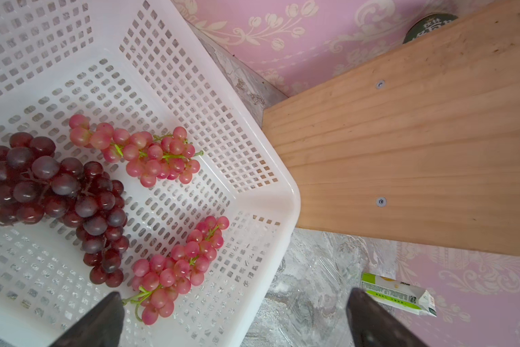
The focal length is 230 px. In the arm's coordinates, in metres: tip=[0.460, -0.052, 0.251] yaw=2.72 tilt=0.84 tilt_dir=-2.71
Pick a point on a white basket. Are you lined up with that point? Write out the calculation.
White basket: at (36, 46)
Going straight down, the gripper lands at: (129, 239)
Offset right in the image ≈ -0.093 m
Offset up in the image ≈ 0.174 m
Image right, in the arm's axes = (cos(yaw), sin(yaw)) = (cos(2.72), sin(2.72)) = (-0.912, 0.409)
Image up, in the arm's axes = (-sin(yaw), cos(yaw)) = (-0.409, -0.912)
Move = offset right * image right + offset up * image up = -0.093 * (-0.912, 0.409) + 0.174 * (-0.409, -0.912) = (0.014, -0.197) m
Target = tip + move = (0.460, -0.052) + (0.014, -0.197) = (0.474, -0.249) m
Distance to move = sqrt(0.014^2 + (-0.197)^2) = 0.197 m
Lined up (within 0.02 m)? 0.197 >= 0.02, so no
